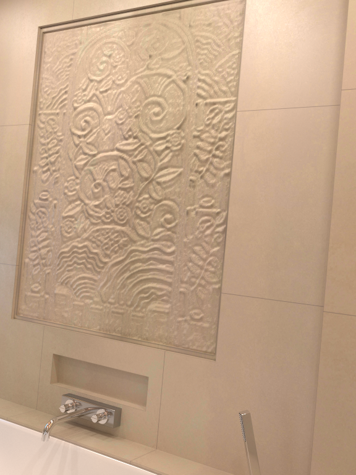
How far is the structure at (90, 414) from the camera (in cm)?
207.4
